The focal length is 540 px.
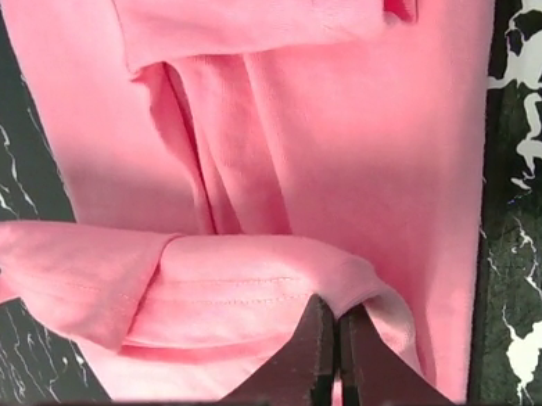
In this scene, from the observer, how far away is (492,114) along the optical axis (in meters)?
0.152

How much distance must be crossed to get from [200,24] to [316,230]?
0.077m

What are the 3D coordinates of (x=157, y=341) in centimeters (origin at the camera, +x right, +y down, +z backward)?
(-4.0, 5.0, -19.8)

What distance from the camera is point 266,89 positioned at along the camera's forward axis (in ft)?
0.598

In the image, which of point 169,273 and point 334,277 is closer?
point 334,277

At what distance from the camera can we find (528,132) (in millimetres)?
147

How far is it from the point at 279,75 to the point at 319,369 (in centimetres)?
11.1

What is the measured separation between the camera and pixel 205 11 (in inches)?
7.00

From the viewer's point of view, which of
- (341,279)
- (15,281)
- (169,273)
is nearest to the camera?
(341,279)

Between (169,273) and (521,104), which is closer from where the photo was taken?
(521,104)

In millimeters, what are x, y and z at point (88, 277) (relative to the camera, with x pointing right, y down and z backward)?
(-69, 29, -214)

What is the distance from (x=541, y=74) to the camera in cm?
14.0

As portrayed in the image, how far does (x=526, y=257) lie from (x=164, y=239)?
126 millimetres

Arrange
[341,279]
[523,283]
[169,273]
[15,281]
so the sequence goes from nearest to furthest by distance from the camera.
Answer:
[341,279], [523,283], [169,273], [15,281]

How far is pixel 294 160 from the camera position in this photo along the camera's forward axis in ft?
0.614

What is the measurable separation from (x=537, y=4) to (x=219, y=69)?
102mm

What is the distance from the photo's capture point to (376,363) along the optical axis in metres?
0.092

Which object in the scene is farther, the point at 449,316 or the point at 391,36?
the point at 449,316

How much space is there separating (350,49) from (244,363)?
10.6 centimetres

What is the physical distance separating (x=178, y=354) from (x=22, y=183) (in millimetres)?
179

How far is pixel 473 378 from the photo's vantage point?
0.620ft

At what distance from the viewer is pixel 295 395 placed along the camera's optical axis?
3.16 inches

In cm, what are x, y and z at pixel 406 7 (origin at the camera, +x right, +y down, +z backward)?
(3.6, -5.1, -14.2)
